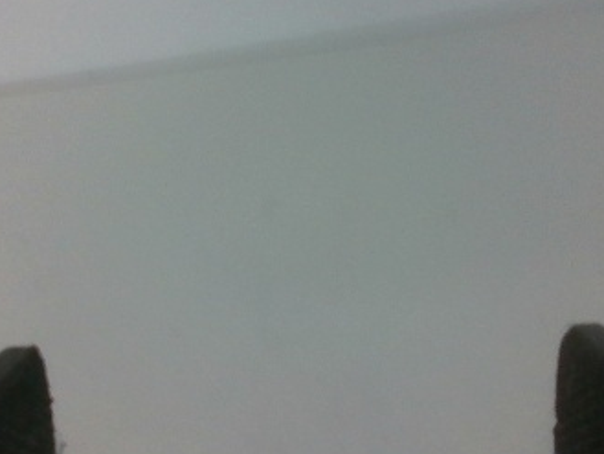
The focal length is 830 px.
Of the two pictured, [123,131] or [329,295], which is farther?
[123,131]

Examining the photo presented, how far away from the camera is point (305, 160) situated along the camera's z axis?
1.767ft

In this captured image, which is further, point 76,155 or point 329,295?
point 76,155

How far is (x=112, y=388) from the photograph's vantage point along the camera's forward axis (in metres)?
0.48

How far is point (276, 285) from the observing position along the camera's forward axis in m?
0.50

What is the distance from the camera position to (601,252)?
1.589 ft

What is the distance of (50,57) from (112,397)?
0.24 metres

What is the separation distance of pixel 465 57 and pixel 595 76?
0.09 meters

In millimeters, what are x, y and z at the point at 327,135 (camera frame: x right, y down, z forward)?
(17, -61, 546)

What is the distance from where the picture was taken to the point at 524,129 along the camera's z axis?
53.0cm

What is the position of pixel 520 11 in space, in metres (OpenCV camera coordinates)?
(0.152, -0.150, 0.575)

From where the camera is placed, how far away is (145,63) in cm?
58.2

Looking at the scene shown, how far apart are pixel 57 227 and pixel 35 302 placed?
0.05m

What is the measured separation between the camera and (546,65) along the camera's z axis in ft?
1.81

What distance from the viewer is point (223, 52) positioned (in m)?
0.58

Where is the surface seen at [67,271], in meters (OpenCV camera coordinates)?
(-0.147, 0.027, 0.520)

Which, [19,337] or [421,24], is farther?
[421,24]

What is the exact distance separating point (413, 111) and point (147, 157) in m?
0.18

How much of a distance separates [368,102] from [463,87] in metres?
0.06

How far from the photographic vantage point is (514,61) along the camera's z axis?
55.6cm

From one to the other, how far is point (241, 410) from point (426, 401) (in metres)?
0.10
